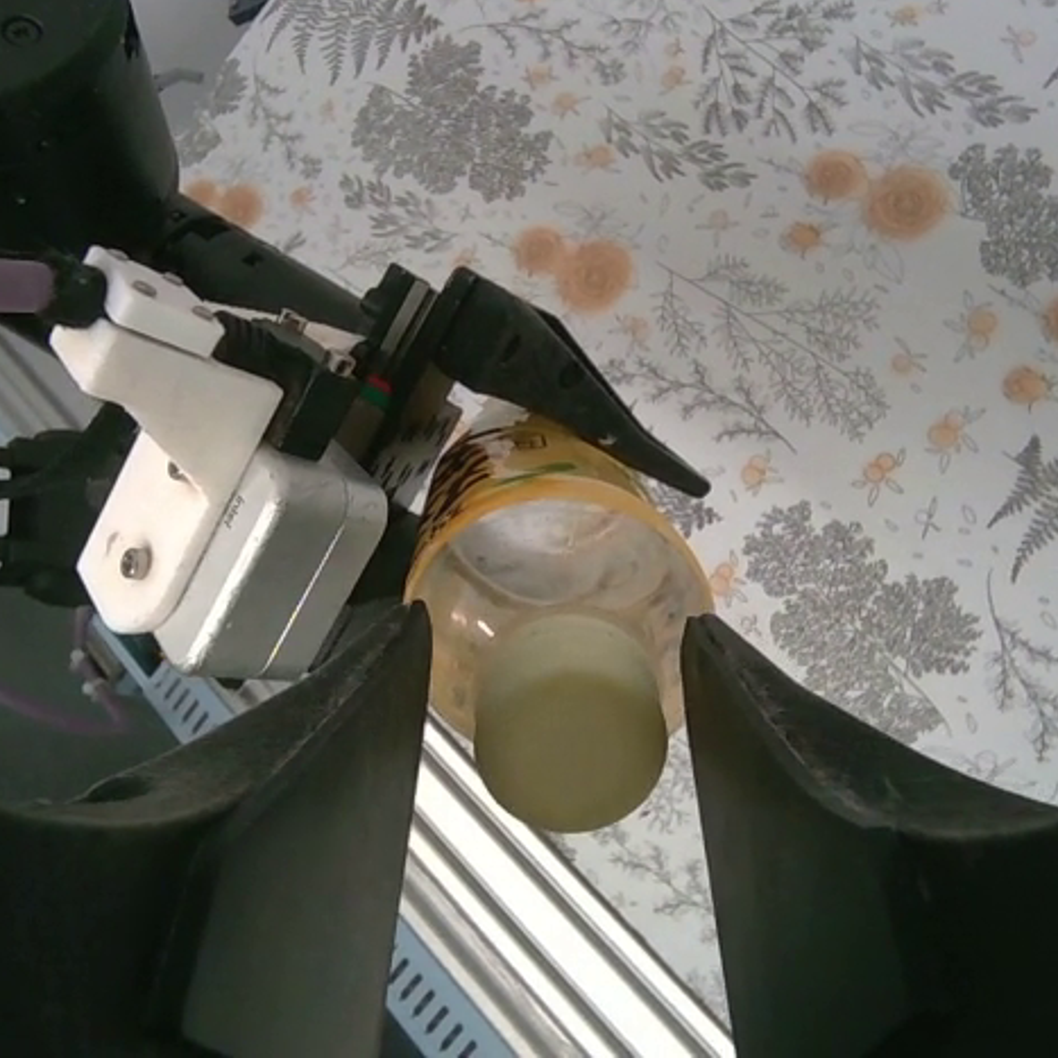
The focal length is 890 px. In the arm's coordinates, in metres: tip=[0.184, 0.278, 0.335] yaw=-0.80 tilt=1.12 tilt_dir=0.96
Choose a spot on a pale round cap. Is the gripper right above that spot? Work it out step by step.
Pale round cap: at (572, 730)
Spot straight below the gripper: (553, 625)
Error right in the picture ~ 0.007 m
Error up in the picture ~ -0.018 m
Picture right, in the arm's axes = (cos(yaw), sin(yaw)) = (cos(-0.80), sin(-0.80)) = (0.697, -0.717)
Picture up, in the arm's axes = (-sin(yaw), cos(yaw)) = (0.717, 0.697)
Move = error right * picture right + error up * picture up = 0.007 * (0.697, -0.717) + (-0.018) * (0.717, 0.697) = (-0.008, -0.018) m
Goal = tip + move = (0.184, 0.278) + (-0.008, -0.018) = (0.176, 0.260) m
Length of the move = sqrt((-0.008)**2 + (-0.018)**2) = 0.01970 m
Lined up (within 0.02 m)? 0.01970 < 0.02, so yes
